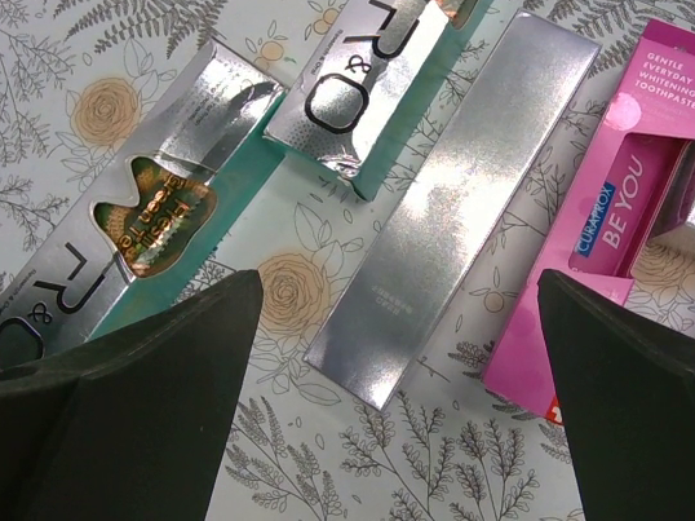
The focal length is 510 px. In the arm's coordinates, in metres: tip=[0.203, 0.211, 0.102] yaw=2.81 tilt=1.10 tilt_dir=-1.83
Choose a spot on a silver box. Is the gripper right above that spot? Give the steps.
Silver box: pixel (380, 326)
Where the gripper would land: (415, 292)
Offset right in the picture ~ -0.013 m
Offset up in the picture ~ -0.013 m
Picture right, in the arm's axes = (cos(yaw), sin(yaw)) = (cos(2.81), sin(2.81)) = (-0.946, 0.326)
Picture up, in the arm's axes = (-sin(yaw), cos(yaw)) = (-0.326, -0.946)
Move = offset right * picture right + offset up * picture up = -0.013 * (-0.946, 0.326) + (-0.013) * (-0.326, -0.946) = (0.017, 0.008) m
Target = tip + move = (0.203, 0.211) + (0.017, 0.008) = (0.220, 0.219) m
Distance to move = sqrt(0.017**2 + 0.008**2) = 0.019 m
Lined up (within 0.02 m)? 0.019 < 0.02, so yes
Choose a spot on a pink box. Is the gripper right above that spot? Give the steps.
Pink box: pixel (655, 114)
Where the gripper would land: (415, 292)
Offset right in the picture ~ 0.096 m
Offset up in the picture ~ 0.070 m
Picture right, in the arm's axes = (cos(yaw), sin(yaw)) = (cos(2.81), sin(2.81)) = (-0.946, 0.326)
Picture up, in the arm's axes = (-sin(yaw), cos(yaw)) = (-0.326, -0.946)
Move = offset right * picture right + offset up * picture up = 0.096 * (-0.946, 0.326) + 0.070 * (-0.326, -0.946) = (-0.114, -0.035) m
Target = tip + move = (0.203, 0.211) + (-0.114, -0.035) = (0.089, 0.176) m
Distance to move = sqrt((-0.114)**2 + (-0.035)**2) = 0.119 m
Lined up (within 0.02 m)? 0.119 >= 0.02, so no
